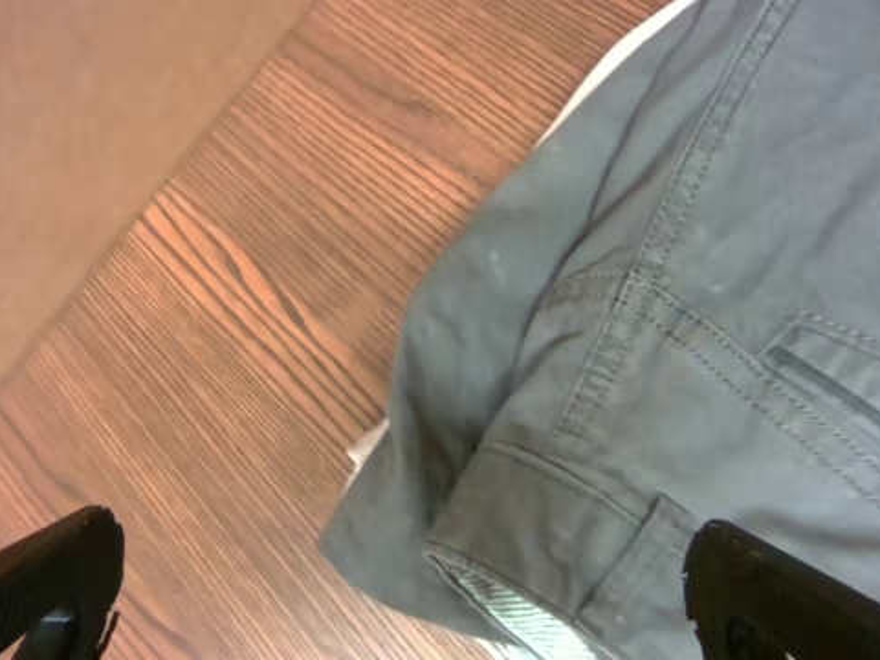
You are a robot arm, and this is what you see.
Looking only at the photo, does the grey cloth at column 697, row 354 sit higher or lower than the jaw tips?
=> Higher.
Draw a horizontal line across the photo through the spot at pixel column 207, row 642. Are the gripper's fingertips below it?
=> No.
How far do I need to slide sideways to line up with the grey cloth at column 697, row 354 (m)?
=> 0.091 m to the right.
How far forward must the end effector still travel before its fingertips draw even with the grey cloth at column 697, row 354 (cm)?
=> 9.4 cm.
